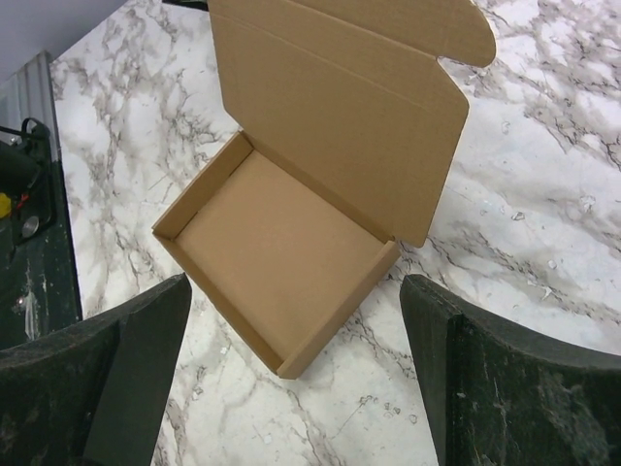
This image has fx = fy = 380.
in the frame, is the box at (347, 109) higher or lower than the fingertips The box at (347, 109) is higher in the frame.
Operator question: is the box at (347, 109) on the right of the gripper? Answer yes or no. yes
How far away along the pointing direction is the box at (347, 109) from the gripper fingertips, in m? 0.145 meters in the pointing direction.
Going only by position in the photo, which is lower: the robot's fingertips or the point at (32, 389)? In the photo, the point at (32, 389) appears lower than the robot's fingertips.
